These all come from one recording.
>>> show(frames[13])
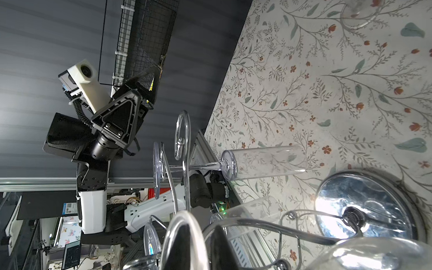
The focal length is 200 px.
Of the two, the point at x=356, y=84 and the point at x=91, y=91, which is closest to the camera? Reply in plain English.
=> The point at x=91, y=91 is nearer.
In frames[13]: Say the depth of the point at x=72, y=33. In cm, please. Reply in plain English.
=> I'd estimate 53.0 cm.
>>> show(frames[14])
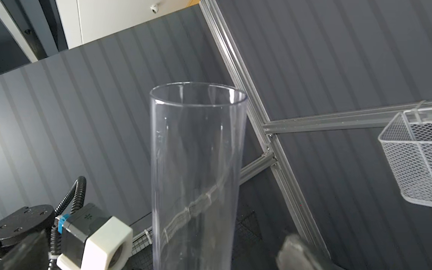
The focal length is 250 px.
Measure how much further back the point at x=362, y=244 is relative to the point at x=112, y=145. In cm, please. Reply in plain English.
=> by 14.5 cm
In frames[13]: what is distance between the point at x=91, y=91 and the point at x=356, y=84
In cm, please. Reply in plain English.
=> They're about 46.5 cm apart.
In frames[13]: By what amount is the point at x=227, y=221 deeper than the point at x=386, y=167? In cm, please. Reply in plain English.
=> The point at x=227, y=221 is 9.4 cm farther back.
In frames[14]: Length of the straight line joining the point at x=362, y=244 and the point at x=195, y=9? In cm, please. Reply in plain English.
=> 83.9 cm or so.
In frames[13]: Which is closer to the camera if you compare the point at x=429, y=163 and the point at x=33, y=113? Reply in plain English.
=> The point at x=429, y=163 is closer.
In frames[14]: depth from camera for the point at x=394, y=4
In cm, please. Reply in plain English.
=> Roughly 49.8 cm from the viewpoint.
